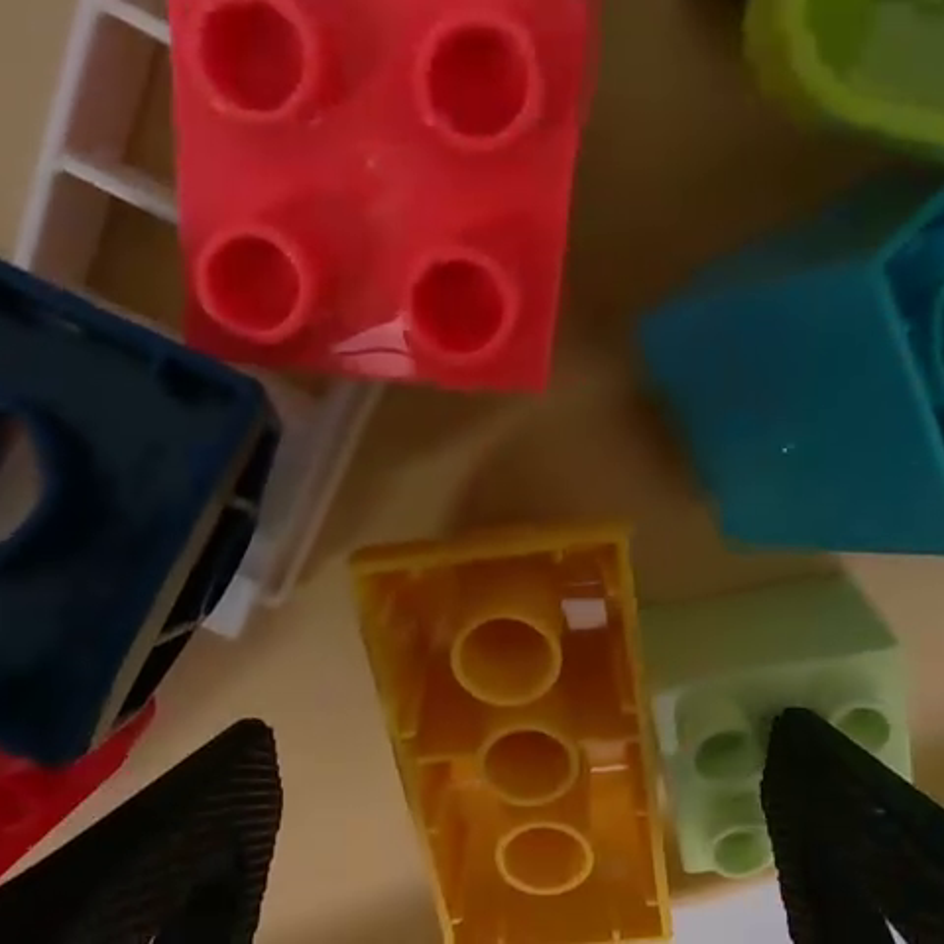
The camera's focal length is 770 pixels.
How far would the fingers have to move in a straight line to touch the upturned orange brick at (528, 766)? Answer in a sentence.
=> The distance separating the upturned orange brick at (528, 766) from the fingertips is 7 mm.
